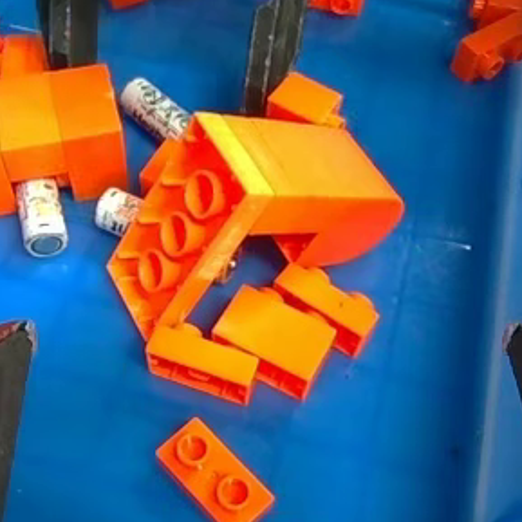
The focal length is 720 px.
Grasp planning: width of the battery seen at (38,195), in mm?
roughly 13 mm
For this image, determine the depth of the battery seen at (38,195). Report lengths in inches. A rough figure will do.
Approximately 8 in.
